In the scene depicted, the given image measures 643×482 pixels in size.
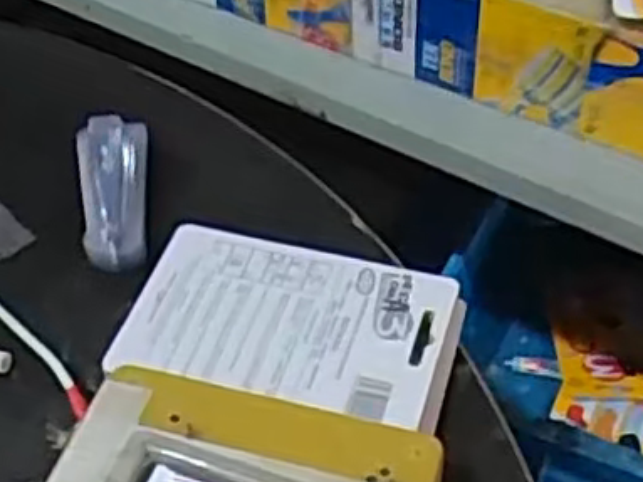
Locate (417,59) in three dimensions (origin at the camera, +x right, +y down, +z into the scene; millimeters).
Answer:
(70, -132, 776)

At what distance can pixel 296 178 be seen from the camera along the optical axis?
2.302 ft

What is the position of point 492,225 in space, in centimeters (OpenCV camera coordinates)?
(15.3, -1.3, 94.6)

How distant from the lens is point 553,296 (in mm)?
1006

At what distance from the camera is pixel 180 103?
778mm

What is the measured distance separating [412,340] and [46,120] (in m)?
0.330

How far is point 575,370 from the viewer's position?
95.7cm

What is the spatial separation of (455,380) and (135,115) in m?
0.303

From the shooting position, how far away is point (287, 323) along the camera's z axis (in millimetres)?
582

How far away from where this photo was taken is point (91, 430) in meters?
0.517

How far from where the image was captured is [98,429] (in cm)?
51.6

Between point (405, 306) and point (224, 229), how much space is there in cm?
12.2

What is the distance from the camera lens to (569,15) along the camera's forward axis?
0.673m

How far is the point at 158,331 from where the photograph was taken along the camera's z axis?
1.888ft

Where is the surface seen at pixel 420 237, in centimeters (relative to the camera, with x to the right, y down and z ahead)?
(10.6, -0.3, 113.2)
